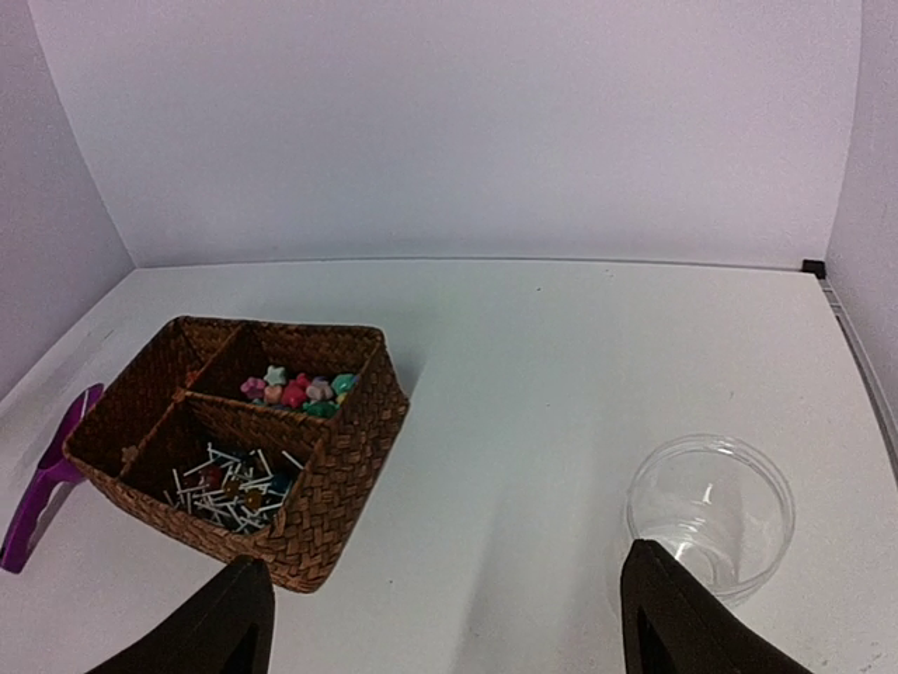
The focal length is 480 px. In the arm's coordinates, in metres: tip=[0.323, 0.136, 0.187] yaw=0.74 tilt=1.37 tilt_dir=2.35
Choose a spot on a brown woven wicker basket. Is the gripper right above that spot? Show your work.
Brown woven wicker basket: at (170, 434)
Going straight down, the gripper lands: below the picture
Gap right in the picture ≈ -0.239 m
Gap up in the picture ≈ 0.180 m
Picture right, in the arm's axes = (cos(yaw), sin(yaw)) = (cos(0.74), sin(0.74)) = (0.738, 0.674)
Picture up, in the arm's axes = (-sin(yaw), cos(yaw)) = (-0.674, 0.738)
Move = gap right * picture right + gap up * picture up = -0.239 * (0.738, 0.674) + 0.180 * (-0.674, 0.738) = (-0.298, -0.028) m
Target = tip + move = (0.323, 0.136) + (-0.298, -0.028) = (0.025, 0.108) m
Distance to move = sqrt((-0.298)^2 + (-0.028)^2) = 0.299 m
Lined up (within 0.02 m)? 0.299 >= 0.02, so no
